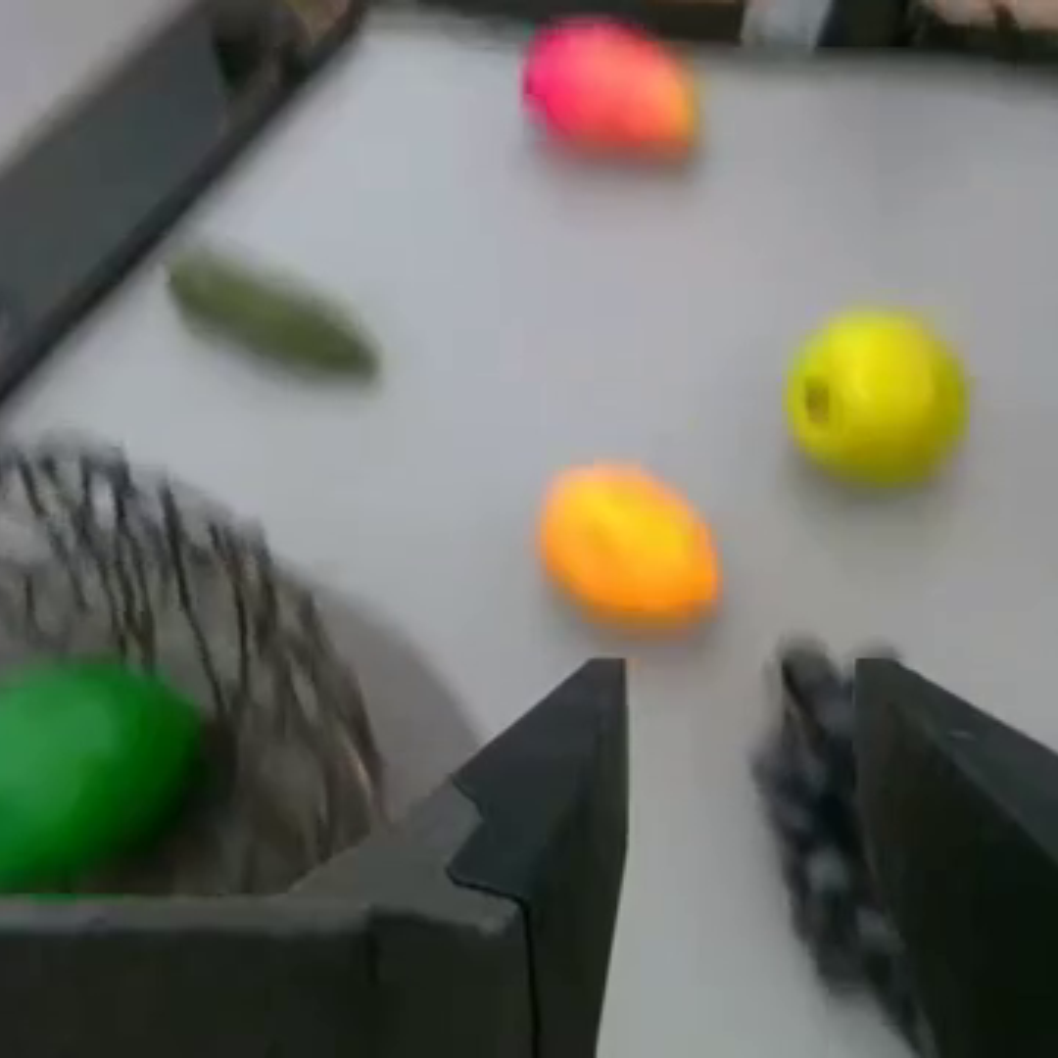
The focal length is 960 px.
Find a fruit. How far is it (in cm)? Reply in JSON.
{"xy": [880, 380], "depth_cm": 37.4}
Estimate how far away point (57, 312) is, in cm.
49.8
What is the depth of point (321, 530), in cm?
42.3
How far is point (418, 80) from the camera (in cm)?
63.6
